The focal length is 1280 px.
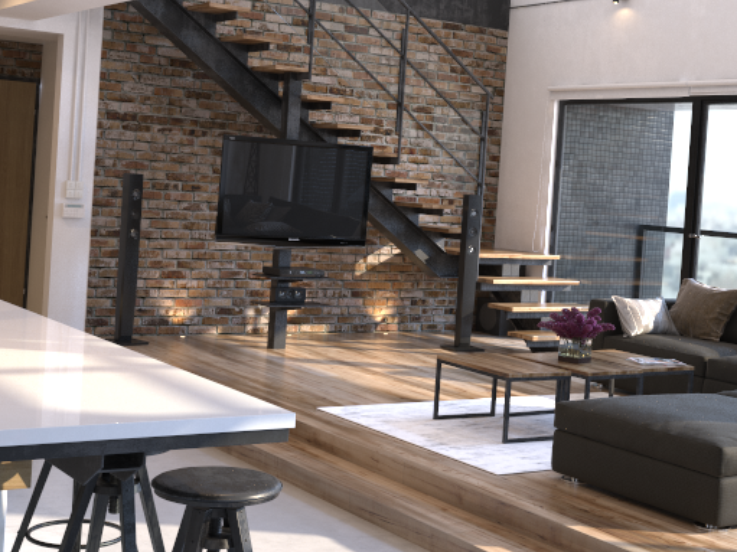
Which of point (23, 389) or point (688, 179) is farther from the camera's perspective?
point (688, 179)

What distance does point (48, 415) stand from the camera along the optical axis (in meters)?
2.89

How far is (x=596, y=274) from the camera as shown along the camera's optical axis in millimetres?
10258

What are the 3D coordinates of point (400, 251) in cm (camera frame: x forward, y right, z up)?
(1078, 27, 21)

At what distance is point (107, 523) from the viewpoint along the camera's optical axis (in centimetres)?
474

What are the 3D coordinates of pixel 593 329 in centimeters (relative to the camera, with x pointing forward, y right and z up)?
(681, 121, -29)

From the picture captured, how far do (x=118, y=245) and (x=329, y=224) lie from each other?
1.56 meters

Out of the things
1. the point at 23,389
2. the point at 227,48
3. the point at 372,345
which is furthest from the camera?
the point at 372,345

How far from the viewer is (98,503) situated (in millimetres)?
4169

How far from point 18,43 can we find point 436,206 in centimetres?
379

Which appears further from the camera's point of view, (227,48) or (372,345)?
(372,345)

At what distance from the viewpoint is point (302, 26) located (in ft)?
29.6

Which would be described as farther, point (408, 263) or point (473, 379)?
point (408, 263)

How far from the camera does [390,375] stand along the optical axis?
8412mm

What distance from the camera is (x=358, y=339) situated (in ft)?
33.4

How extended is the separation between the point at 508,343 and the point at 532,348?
1.48ft

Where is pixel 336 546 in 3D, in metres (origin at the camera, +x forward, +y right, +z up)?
(5.18, -0.12, -1.08)

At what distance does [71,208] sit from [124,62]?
1130 mm

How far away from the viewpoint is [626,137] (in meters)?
9.97

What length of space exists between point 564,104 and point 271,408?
25.9 feet

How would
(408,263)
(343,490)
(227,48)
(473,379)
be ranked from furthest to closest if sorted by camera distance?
(408,263)
(227,48)
(473,379)
(343,490)

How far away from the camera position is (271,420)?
3047mm

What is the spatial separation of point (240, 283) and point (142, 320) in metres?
0.83
